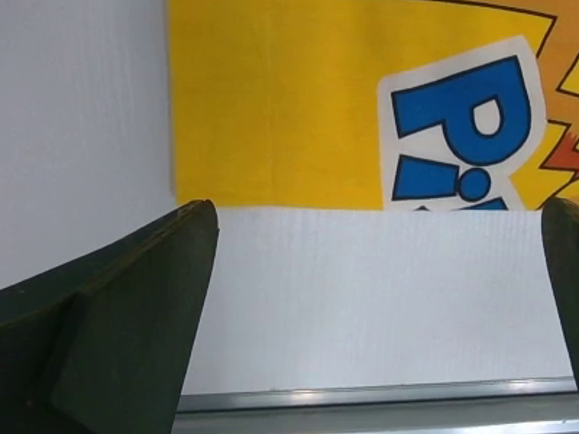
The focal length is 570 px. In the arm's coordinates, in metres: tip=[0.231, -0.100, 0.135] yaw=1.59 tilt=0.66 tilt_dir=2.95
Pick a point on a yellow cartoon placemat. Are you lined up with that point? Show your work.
Yellow cartoon placemat: at (419, 20)
Going straight down, the gripper lands at: (340, 124)
Offset right in the picture ≈ 0.037 m
Offset up in the picture ≈ 0.047 m
Picture right, in the arm's axes = (cos(yaw), sin(yaw)) = (cos(1.59), sin(1.59)) = (-0.019, 1.000)
Picture up, in the arm's axes = (-sin(yaw), cos(yaw)) = (-1.000, -0.019)
Move = offset right * picture right + offset up * picture up = 0.037 * (-0.019, 1.000) + 0.047 * (-1.000, -0.019) = (-0.048, 0.036) m
Target = tip + move = (0.231, -0.100) + (-0.048, 0.036) = (0.183, -0.064) m
Length of the move = sqrt((-0.048)^2 + 0.036^2) = 0.060 m
Lined up (within 0.02 m)? 0.060 >= 0.02, so no
